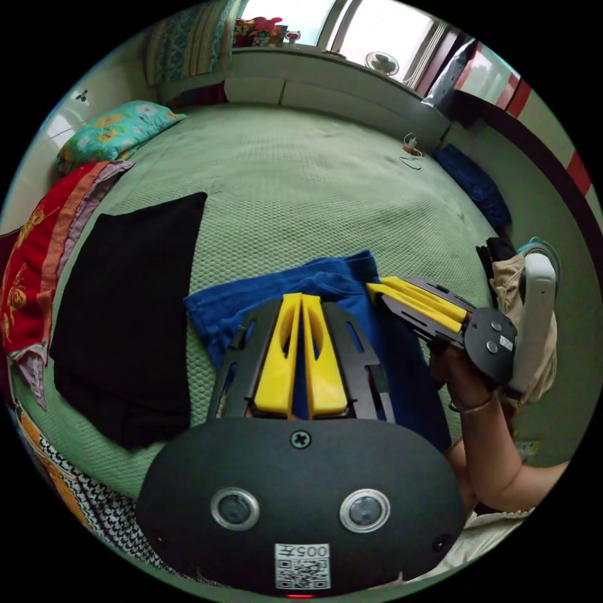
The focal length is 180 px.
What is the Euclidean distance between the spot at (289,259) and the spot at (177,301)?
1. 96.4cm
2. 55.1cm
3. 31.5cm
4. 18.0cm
4. 18.0cm
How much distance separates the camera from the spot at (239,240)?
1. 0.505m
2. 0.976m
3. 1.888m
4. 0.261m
4. 0.261m
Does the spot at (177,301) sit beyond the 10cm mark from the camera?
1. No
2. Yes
2. Yes
